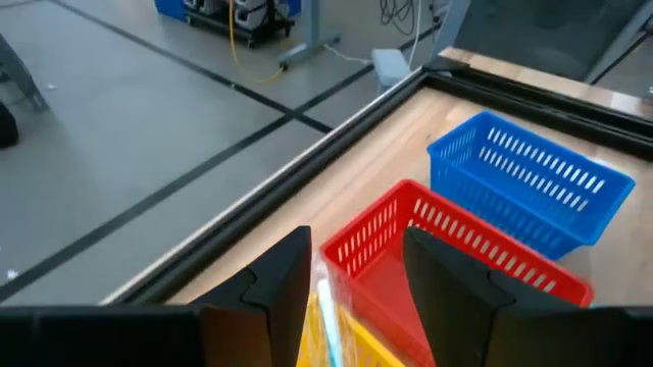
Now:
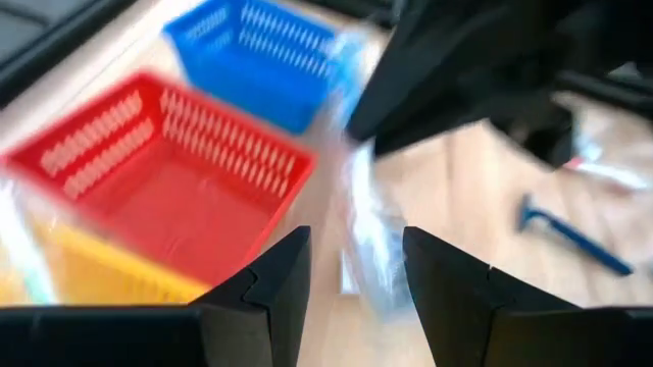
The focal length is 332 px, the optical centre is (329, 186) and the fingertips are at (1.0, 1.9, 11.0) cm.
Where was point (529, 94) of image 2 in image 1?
out of view
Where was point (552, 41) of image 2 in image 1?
out of view
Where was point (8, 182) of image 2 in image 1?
[320, 266]
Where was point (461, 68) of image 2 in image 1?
out of view
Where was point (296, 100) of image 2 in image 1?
[547, 225]
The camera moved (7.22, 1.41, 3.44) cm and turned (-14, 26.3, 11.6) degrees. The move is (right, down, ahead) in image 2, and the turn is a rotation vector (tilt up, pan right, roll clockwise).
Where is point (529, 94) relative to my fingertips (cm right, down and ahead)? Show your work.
Same point in image 1: out of view, so can't triangulate
Depth by eye ≈ 13.6 cm
Right of the camera = (x - centre x) × depth / focal length = (529 - 329) × 13.6 / 332 = 8.2 cm
Down from the camera = (y - centre y) × depth / focal length = (94 - 186) × 13.6 / 332 = -3.8 cm
From the fingertips = (right, down, depth) - fingertips = (8.2, -3.8, 13.6) - (1.0, 1.9, 11.0) = (7.2, -5.7, 2.6) cm
If I closed now, would that point be between the fingertips? no
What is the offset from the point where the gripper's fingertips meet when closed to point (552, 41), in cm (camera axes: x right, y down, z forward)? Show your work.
Same point in image 1: out of view, so can't triangulate
Depth by eye ≈ 12.5 cm
Right of the camera ≈ 8.5 cm
Down from the camera ≈ -5.6 cm
From the fingertips = (right, down, depth) - fingertips = (8.5, -5.6, 12.5) - (1.0, 1.9, 11.0) = (7.5, -7.5, 1.5) cm
If I closed now, would that point be between the fingertips? no
